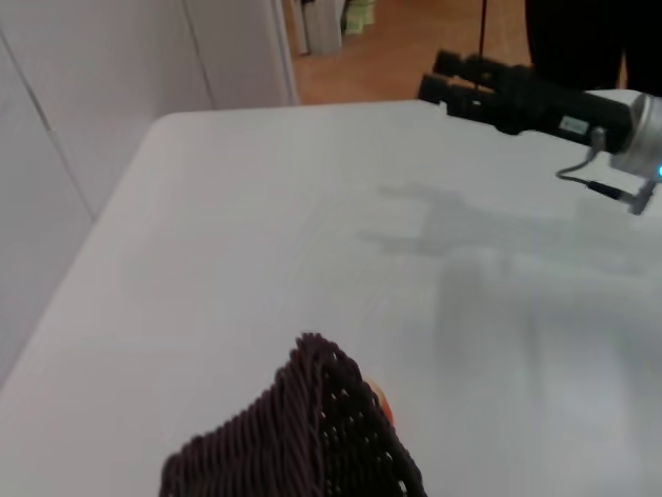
Point x=74, y=357 and point x=262, y=81 differ in depth, and the closer of them is point x=74, y=357.
The camera is separated from point x=632, y=336 by 52.0 cm.
When point x=271, y=251 and point x=445, y=366 are compared by camera distance, the farther is point x=271, y=251.
Measured from the camera, point x=332, y=22 is 268.3 cm away.
The direct distance between point x=271, y=251 and point x=332, y=22 works out to 224.1 cm.
